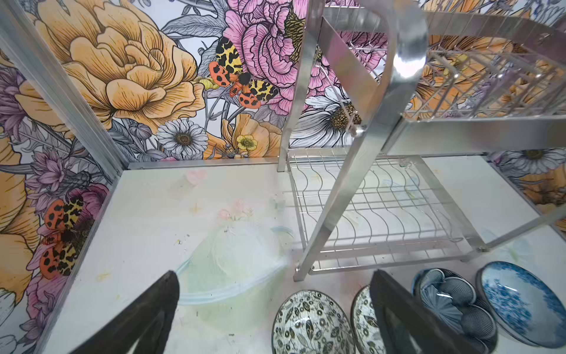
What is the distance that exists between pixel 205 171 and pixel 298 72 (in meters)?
0.363

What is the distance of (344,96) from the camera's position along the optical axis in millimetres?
492

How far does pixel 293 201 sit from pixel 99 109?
19.35 inches

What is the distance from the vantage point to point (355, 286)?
399 millimetres

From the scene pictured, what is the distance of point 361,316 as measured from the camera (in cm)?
34.8

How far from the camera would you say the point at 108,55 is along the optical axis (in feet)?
1.233

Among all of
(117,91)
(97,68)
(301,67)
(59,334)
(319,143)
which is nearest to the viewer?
(301,67)

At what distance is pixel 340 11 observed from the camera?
0.288 m

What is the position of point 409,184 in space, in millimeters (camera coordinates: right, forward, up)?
(378, 563, -37)

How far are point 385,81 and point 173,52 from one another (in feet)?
1.346

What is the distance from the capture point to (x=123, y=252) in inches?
15.94

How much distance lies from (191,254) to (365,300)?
34.5 centimetres

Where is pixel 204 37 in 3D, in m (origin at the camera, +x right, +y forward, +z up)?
(-0.134, 0.374, 0.234)

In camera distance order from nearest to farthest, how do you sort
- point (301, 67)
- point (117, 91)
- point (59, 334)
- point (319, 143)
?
point (301, 67) < point (59, 334) < point (117, 91) < point (319, 143)

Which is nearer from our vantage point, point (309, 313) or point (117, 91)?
point (309, 313)

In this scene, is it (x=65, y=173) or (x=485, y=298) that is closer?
(x=485, y=298)

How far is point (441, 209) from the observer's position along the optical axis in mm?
519

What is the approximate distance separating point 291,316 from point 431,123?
0.347 meters

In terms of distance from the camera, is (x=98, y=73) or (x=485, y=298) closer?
(x=485, y=298)

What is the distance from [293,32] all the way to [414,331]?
435 mm

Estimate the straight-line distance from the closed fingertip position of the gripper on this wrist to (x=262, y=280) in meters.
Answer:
0.335

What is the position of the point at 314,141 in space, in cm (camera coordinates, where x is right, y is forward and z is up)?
(11.3, 59.1, 8.2)

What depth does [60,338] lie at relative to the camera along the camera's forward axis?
12.56 inches

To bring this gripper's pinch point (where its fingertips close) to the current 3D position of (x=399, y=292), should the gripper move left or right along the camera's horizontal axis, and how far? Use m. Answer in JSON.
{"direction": "right", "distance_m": 0.050}

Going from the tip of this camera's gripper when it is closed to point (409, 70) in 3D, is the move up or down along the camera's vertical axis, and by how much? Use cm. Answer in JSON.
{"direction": "up", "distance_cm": 10.3}

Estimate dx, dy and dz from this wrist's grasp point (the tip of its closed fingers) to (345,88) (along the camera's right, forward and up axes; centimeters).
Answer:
(7.0, 10.5, 12.8)

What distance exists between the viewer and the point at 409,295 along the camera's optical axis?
7.6 centimetres
